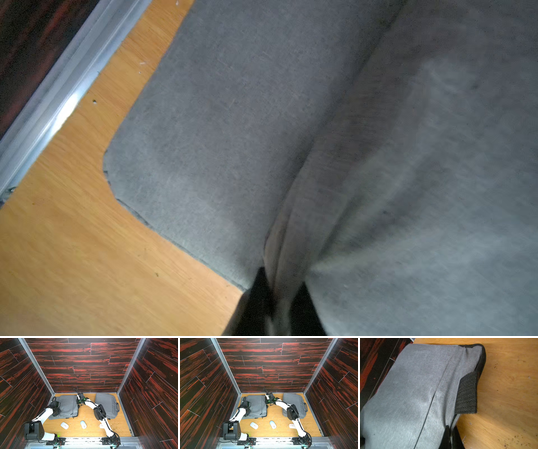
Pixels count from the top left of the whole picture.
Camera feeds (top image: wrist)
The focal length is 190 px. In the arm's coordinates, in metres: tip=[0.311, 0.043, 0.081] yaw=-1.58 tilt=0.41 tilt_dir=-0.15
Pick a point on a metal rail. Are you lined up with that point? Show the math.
Metal rail: pixel (58, 95)
Where the gripper would land: (269, 273)
Offset right in the picture ~ -0.177 m
Offset up in the picture ~ 0.105 m
Picture right, in the arm's axes = (cos(yaw), sin(yaw)) = (cos(-1.58), sin(-1.58)) = (-0.009, -1.000)
Picture up, in the arm's axes = (-sin(yaw), cos(yaw)) = (1.000, -0.009)
Move = offset right * picture right + offset up * picture up = -0.177 * (-0.009, -1.000) + 0.105 * (1.000, -0.009) = (0.107, 0.176) m
New position = tip + move = (0.311, 0.043) + (0.107, 0.176) = (0.418, 0.219) m
Length of the move = sqrt(0.107**2 + 0.176**2) = 0.206 m
Lined up (within 0.02 m)? 0.206 >= 0.02, so no
